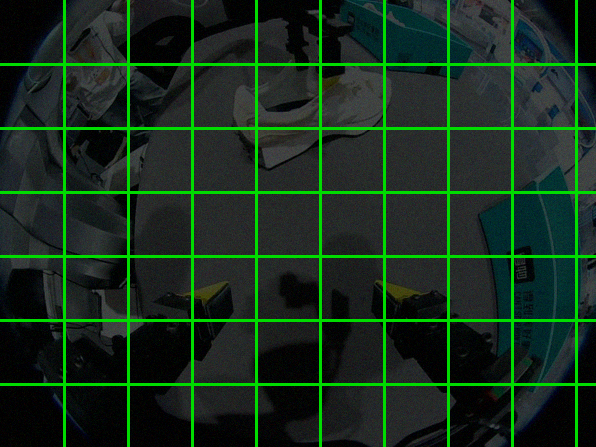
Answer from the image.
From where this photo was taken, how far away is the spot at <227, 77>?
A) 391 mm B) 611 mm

A)

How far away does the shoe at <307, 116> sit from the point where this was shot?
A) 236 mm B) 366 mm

A)

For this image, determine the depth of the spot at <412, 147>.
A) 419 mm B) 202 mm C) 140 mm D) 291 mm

D)

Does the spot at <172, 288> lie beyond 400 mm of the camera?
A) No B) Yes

A)

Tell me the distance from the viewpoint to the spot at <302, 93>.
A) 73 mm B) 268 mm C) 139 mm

B)

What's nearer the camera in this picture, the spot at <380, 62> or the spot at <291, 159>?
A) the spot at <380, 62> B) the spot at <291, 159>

B)

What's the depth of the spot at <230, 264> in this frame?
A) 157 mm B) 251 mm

B)

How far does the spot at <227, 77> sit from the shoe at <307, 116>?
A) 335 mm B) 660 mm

A)

